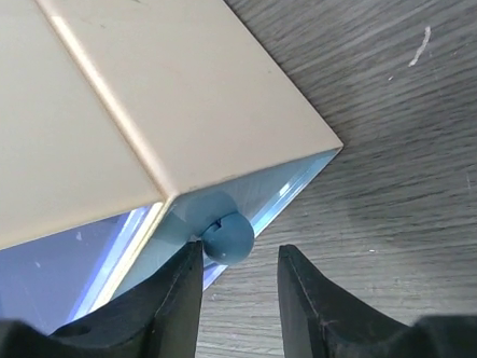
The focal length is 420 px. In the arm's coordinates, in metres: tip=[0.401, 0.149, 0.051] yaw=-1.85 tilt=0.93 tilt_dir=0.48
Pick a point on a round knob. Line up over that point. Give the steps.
Round knob: at (227, 239)
Going straight down, the gripper lands at: (238, 252)
Gap right in the picture ≈ 0.003 m
Gap up in the picture ≈ 0.008 m
Picture right, in the arm's axes = (cos(yaw), sin(yaw)) = (cos(-1.85), sin(-1.85)) = (-0.276, -0.961)
Picture up, in the arm's axes = (-sin(yaw), cos(yaw)) = (0.961, -0.276)
Move = gap right · picture right + gap up · picture up = 0.003 · (-0.276, -0.961) + 0.008 · (0.961, -0.276) = (0.007, -0.005) m
Target = tip + move = (0.401, 0.149) + (0.007, -0.005) = (0.408, 0.144) m
Distance to move = √(0.007² + (-0.005)²) = 0.009 m
Lined up to begin with (within 0.02 m)? 0.009 < 0.02, so yes
